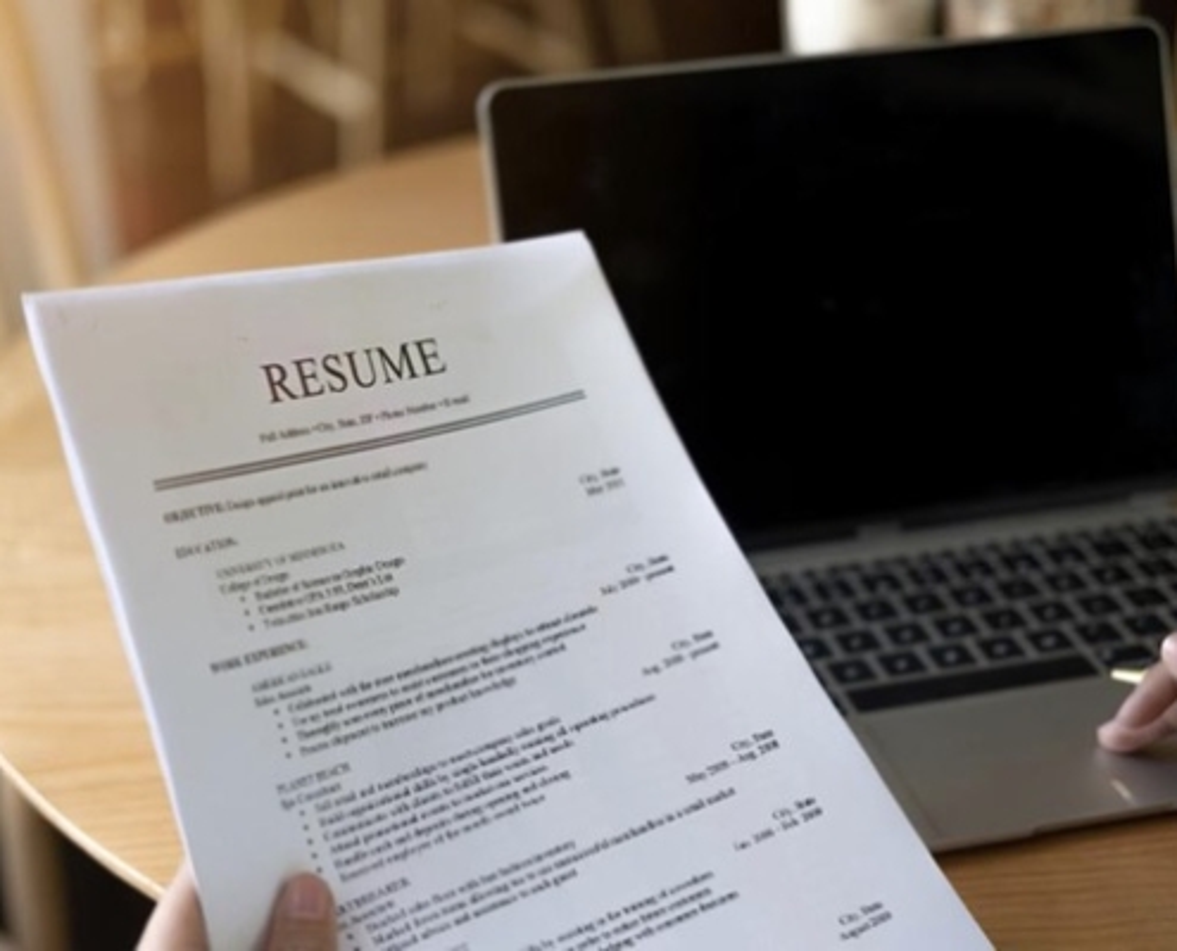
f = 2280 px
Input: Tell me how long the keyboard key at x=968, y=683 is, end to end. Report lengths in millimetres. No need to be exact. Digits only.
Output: 91
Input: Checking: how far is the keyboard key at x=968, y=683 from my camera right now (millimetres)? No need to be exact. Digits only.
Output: 840
